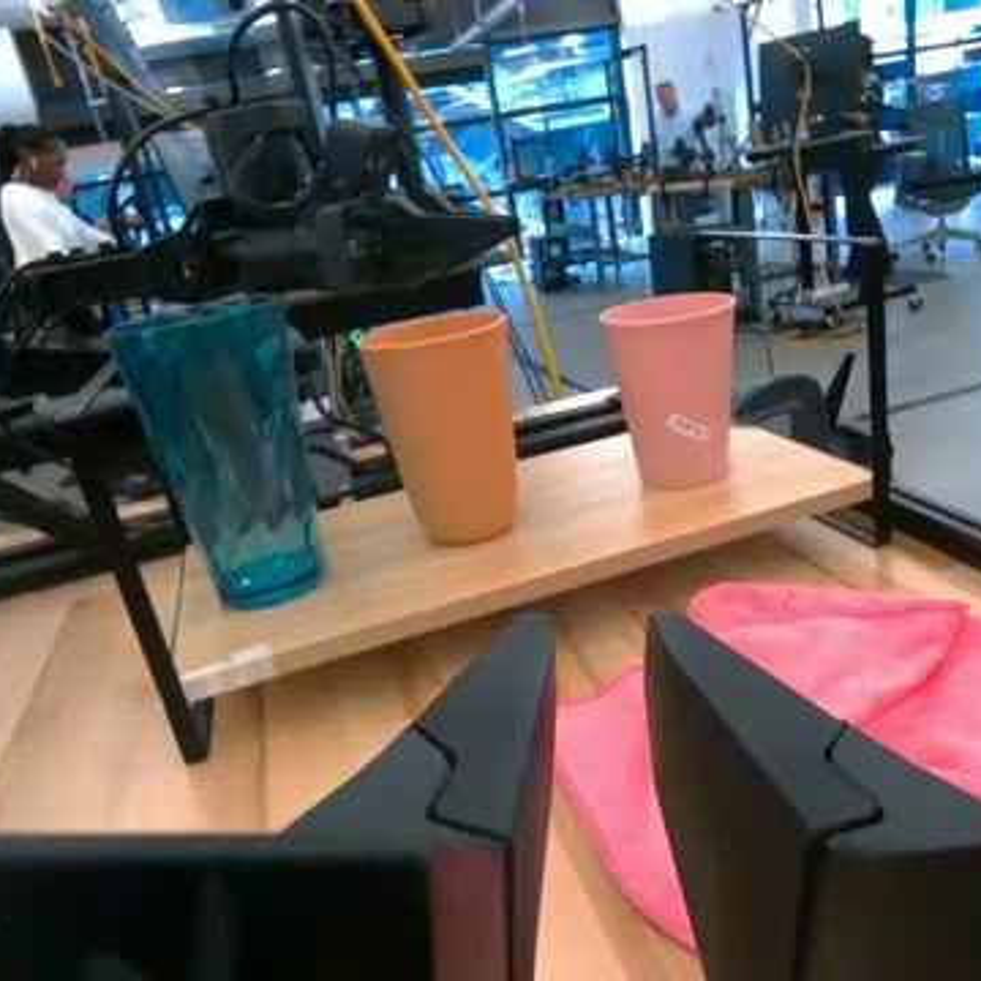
Q: Does the pink cup at 671,331 have a width above 16cm? Format: JSON
A: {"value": false}
Q: Can you confirm whether the orange-brown cup at 440,355 is narrower than 4.5cm? Format: JSON
A: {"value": false}
Q: in this photo, which way does the pink cloth at 955,682 have to slide to end up at the orange-brown cup at 440,355: right or left? Format: JSON
A: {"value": "left"}
Q: The orange-brown cup at 440,355: which way does the pink cup at 671,331 have to move to get there, right or left? Format: JSON
A: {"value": "left"}
